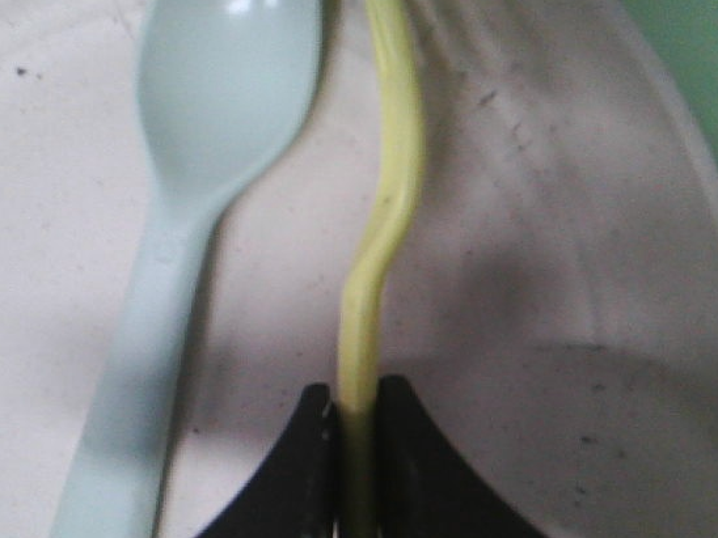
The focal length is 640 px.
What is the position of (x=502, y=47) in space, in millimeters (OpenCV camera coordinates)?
(23, -36, 106)

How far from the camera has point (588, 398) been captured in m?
0.119

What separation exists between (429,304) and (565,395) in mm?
30

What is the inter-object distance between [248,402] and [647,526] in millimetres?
76

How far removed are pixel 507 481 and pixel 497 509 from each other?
0.055 metres

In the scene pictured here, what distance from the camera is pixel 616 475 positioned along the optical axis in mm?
118

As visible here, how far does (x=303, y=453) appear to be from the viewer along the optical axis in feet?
0.290

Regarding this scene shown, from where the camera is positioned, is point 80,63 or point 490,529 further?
point 80,63

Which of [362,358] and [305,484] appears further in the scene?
[362,358]

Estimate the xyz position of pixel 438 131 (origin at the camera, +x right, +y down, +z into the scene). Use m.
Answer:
(0.014, -0.025, 0.115)

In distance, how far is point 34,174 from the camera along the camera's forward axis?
12.4 cm

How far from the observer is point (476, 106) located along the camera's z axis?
0.112m

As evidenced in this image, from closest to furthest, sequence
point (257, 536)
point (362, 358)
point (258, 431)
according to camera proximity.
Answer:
point (257, 536)
point (362, 358)
point (258, 431)

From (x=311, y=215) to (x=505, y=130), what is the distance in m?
0.038

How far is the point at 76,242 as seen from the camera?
0.125m

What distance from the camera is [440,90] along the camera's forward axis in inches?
4.43

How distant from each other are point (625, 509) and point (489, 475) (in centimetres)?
2.4

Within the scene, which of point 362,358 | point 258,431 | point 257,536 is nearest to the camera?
point 257,536

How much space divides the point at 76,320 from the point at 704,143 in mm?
123

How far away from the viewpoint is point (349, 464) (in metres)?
0.087

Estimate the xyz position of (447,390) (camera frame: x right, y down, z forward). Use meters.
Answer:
(0.017, 0.023, 0.125)

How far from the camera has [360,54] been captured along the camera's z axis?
4.39 inches
